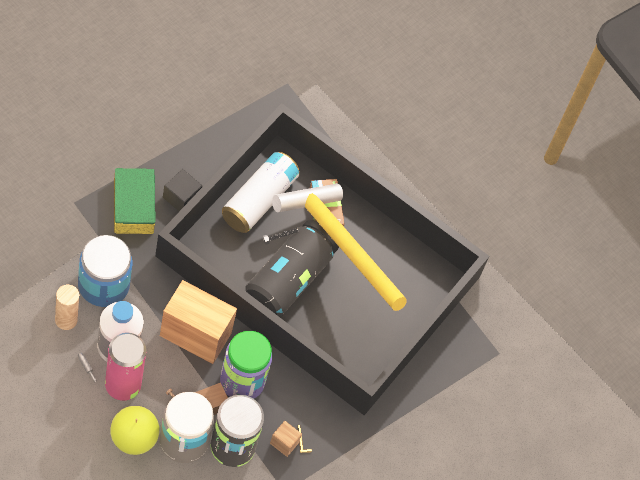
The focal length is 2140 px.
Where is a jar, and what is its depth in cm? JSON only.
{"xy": [104, 270], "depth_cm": 310.7}
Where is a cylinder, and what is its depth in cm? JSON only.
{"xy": [67, 307], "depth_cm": 309.3}
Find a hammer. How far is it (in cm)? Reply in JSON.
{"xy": [340, 235], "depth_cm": 316.6}
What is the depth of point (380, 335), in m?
3.22
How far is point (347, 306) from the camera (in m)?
3.24
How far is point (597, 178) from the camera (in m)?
4.25
